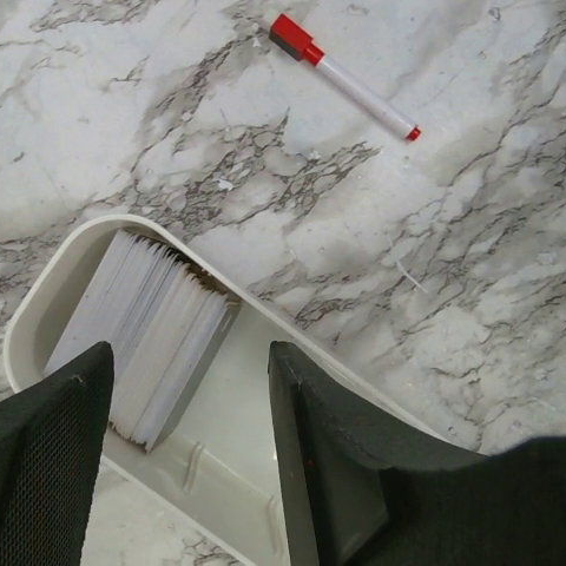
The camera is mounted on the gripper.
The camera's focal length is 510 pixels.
[request] right of the claw: the red-and-white pen? Format: JSON
[reply] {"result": true}
[request] if the hand moves 10 centimetres straight ahead, does it still fall short of the red-and-white pen
Format: JSON
[reply] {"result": true}
